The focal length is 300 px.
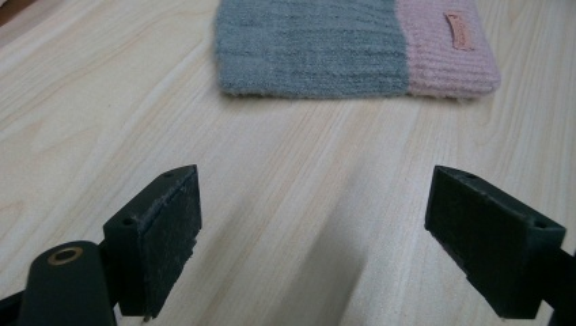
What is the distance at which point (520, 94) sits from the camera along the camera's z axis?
0.590 ft

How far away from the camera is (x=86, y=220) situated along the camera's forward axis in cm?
11.6

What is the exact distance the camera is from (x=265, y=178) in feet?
0.438

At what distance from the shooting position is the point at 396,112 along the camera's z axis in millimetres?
160

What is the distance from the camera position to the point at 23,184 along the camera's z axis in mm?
118

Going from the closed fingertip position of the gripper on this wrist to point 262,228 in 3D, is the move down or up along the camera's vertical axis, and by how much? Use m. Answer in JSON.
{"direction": "down", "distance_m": 0.020}

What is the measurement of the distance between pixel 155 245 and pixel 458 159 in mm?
147

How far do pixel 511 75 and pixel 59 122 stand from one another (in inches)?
9.98

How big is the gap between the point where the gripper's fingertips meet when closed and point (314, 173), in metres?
0.025

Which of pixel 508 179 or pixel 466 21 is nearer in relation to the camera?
pixel 508 179

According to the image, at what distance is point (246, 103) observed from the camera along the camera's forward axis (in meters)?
0.149

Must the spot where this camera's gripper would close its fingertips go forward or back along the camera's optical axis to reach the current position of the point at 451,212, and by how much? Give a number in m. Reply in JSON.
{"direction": "back", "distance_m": 0.030}

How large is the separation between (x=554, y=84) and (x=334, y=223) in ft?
0.587

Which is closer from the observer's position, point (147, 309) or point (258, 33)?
point (147, 309)

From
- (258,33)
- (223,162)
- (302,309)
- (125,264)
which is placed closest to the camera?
(125,264)

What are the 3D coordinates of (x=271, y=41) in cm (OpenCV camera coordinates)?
(-0.9, -6.5, 15.7)

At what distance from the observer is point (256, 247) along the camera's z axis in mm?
120

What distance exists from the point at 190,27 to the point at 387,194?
0.458 feet

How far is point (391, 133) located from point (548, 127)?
100 mm

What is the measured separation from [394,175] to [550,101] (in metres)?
0.125

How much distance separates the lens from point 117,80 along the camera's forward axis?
0.475 ft

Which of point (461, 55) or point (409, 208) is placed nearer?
point (409, 208)

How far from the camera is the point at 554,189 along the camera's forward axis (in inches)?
6.02

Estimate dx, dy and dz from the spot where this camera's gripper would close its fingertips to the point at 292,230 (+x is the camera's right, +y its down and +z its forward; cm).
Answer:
(-0.8, 2.1, 1.2)

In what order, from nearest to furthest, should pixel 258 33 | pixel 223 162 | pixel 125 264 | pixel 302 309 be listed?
1. pixel 125 264
2. pixel 302 309
3. pixel 223 162
4. pixel 258 33

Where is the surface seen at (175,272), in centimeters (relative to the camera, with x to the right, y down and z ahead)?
(-2.9, 2.8, 7.7)

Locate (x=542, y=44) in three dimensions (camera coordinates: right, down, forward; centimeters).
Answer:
(17.7, -8.3, 20.4)
